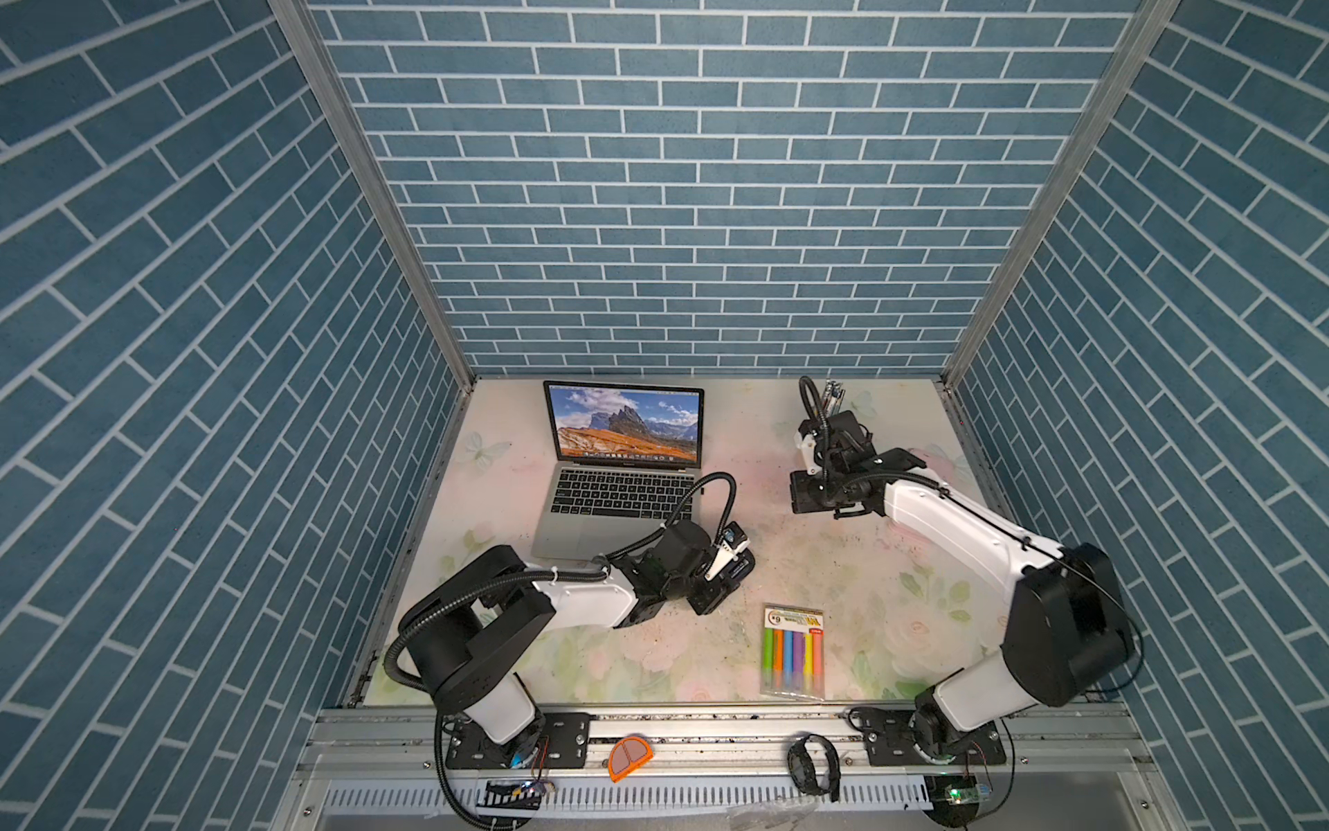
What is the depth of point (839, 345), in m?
1.21
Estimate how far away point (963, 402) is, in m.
1.25
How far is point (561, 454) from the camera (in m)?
1.05
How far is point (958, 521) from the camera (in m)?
0.54
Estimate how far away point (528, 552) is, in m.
0.94
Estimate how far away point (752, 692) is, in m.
0.80
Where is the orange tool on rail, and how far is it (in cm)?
(628, 755), 71.3 cm
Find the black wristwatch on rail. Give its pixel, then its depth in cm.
(802, 768), 69.3 cm
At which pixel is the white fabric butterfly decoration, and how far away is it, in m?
(472, 440), 1.115 m
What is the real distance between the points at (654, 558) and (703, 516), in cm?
29.7
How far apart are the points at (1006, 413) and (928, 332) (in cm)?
24.7
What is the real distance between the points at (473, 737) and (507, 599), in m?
0.40
